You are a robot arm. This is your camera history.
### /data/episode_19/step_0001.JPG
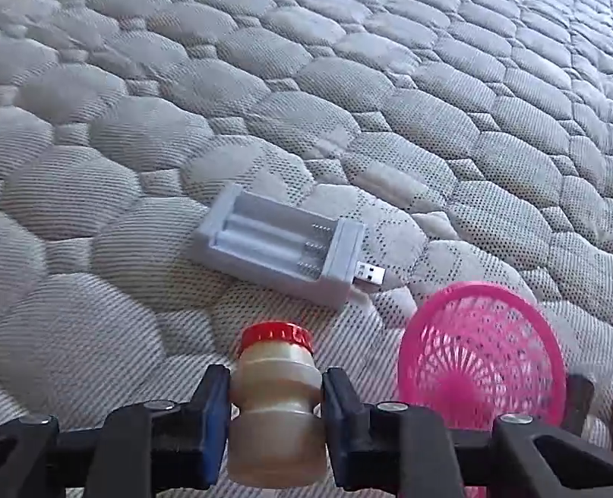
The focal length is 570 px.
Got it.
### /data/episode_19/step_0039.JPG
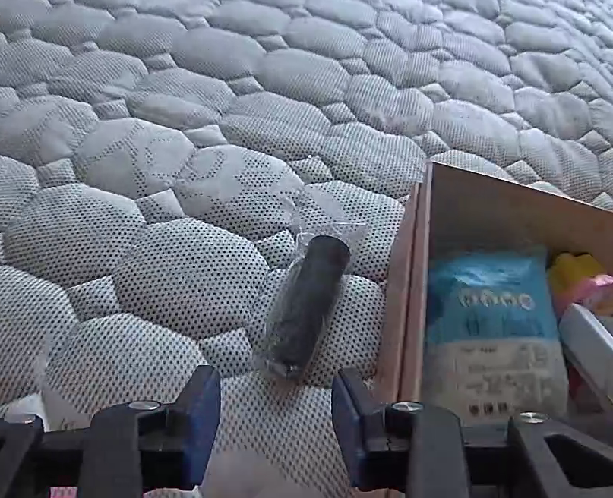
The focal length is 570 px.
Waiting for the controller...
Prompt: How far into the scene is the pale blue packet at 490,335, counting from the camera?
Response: 225 millimeters

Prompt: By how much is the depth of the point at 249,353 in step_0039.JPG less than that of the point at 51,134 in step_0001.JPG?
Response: 55 millimeters

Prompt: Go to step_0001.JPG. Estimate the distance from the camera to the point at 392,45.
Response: 478 millimeters

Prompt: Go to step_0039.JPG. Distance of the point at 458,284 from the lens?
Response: 238 millimeters

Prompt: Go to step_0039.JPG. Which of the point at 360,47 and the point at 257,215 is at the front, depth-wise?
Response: the point at 257,215

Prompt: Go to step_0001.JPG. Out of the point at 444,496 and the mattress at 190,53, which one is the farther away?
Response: the mattress at 190,53

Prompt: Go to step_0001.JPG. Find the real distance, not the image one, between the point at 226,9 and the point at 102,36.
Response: 121 millimeters

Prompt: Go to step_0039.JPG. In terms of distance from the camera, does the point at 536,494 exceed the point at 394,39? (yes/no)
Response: no

